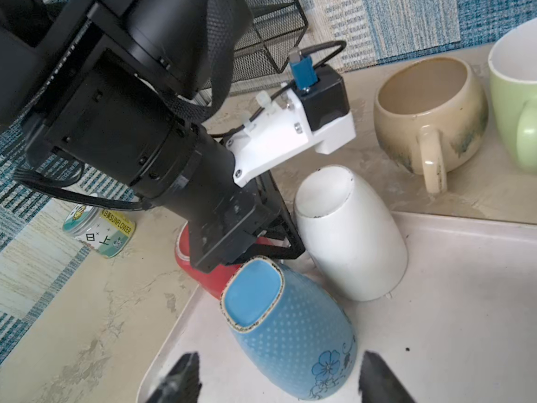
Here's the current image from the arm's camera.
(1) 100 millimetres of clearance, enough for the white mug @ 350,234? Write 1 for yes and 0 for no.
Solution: 1
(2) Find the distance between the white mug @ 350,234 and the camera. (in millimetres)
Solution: It's 244 millimetres away.
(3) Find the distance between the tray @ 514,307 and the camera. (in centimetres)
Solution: It's roughly 23 centimetres from the lens.
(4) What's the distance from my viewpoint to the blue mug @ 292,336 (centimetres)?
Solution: It's 22 centimetres away.
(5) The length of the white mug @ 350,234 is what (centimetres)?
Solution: It measures roughly 12 centimetres.
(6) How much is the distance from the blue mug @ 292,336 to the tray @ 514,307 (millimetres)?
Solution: Just about 165 millimetres.
